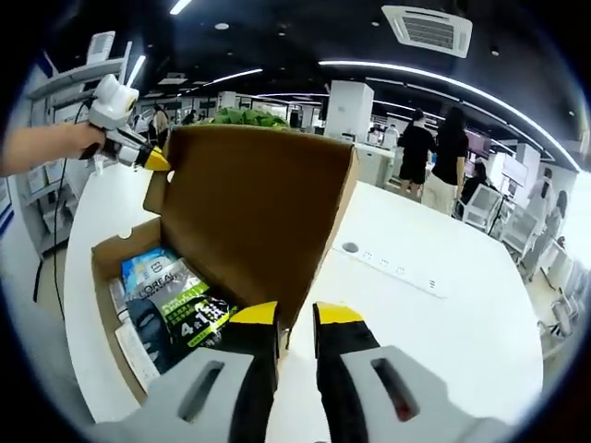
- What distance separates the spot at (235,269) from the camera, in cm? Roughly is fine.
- 19 centimeters.
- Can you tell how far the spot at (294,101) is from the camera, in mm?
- 5535 millimeters.
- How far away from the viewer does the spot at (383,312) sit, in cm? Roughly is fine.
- 27 centimeters.
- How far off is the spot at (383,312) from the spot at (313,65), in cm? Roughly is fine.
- 516 centimeters.
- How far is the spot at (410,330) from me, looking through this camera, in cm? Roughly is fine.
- 23 centimeters.
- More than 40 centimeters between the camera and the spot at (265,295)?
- No.
